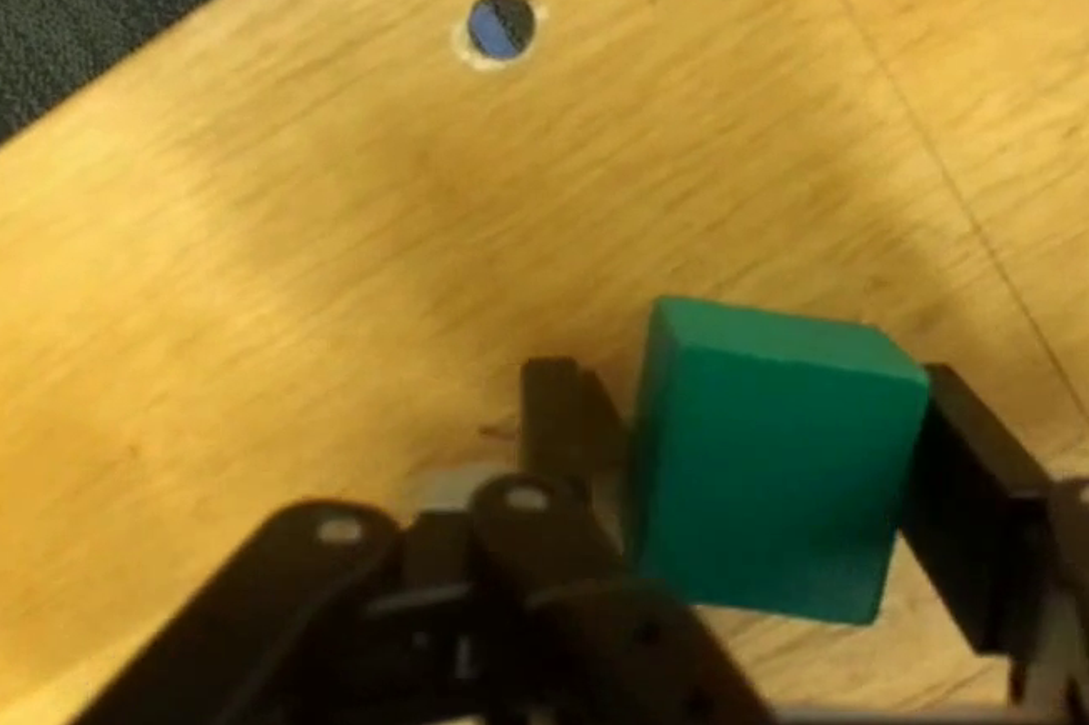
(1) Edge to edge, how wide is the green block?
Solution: roughly 33 mm
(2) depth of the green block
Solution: Somewhere near 148 mm.
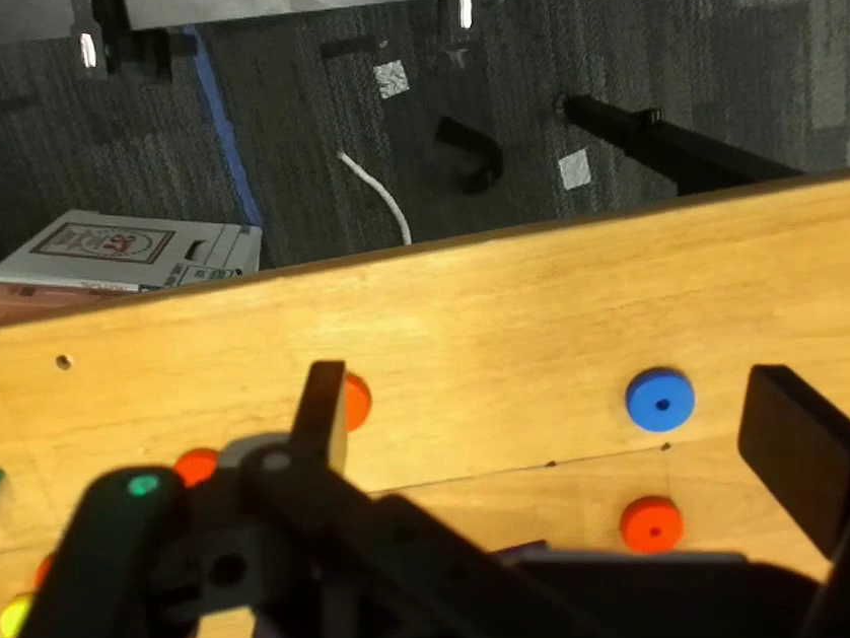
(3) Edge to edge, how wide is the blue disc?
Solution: roughly 38 mm
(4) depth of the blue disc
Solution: Somewhere near 415 mm.
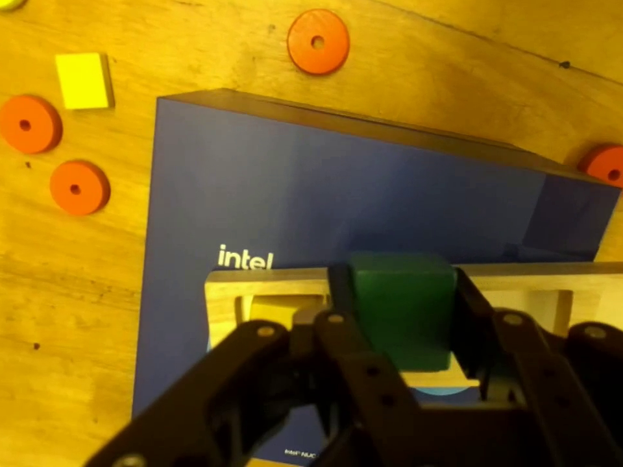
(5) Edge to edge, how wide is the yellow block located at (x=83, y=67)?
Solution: roughly 30 mm
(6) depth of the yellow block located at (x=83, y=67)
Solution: Somewhere near 291 mm.
